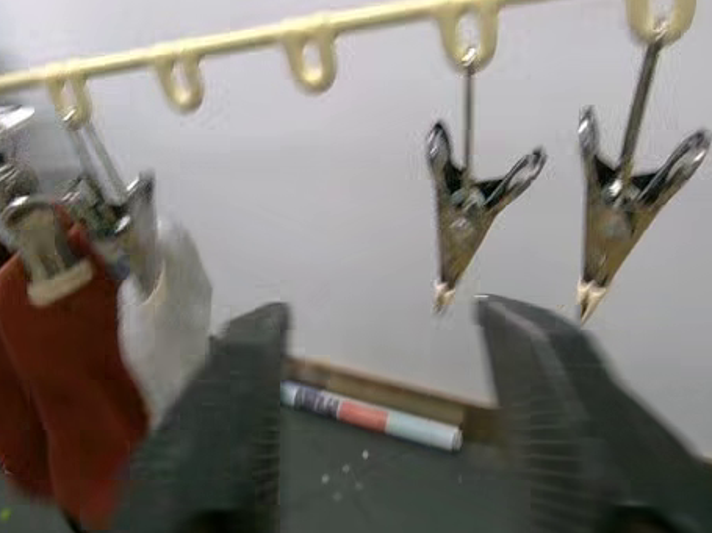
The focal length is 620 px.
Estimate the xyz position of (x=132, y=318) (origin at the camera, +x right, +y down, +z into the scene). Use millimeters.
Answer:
(-80, 18, 215)

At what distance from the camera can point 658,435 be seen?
2.80 inches

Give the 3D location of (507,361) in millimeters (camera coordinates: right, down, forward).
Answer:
(23, 14, 94)

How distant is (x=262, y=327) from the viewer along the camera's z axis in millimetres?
91

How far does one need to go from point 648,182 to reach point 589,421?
0.115 meters

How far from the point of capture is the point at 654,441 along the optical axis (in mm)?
70

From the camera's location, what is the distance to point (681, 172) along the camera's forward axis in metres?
0.160

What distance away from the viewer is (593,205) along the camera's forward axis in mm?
178

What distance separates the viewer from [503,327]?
98mm

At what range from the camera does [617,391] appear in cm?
7.7

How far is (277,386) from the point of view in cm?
8.2

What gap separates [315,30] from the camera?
16.0 cm

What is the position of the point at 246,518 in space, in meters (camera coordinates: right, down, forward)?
(-0.012, 0.026, 0.064)
